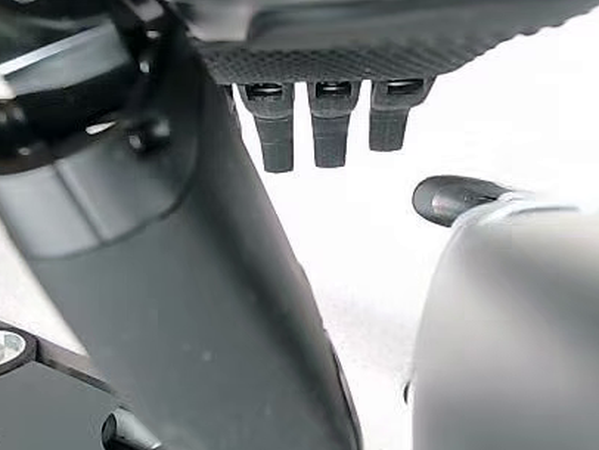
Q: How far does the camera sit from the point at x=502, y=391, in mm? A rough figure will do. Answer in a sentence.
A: In camera coordinates, the point at x=502, y=391 has a depth of 154 millimeters.
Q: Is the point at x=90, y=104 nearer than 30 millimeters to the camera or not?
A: no
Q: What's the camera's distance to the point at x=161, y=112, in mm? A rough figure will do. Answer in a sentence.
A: In camera coordinates, the point at x=161, y=112 has a depth of 60 millimeters.
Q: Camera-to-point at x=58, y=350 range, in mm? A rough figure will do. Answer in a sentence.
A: The distance from the camera to the point at x=58, y=350 comes out to 762 millimeters.
